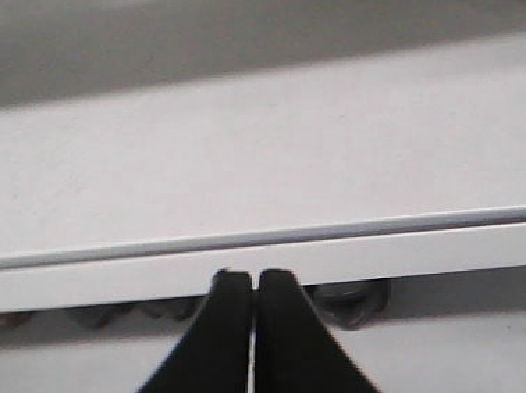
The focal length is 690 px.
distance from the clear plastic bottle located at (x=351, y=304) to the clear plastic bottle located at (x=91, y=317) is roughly 27.8 centimeters
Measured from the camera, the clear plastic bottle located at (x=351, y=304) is 61.7 centimeters away.
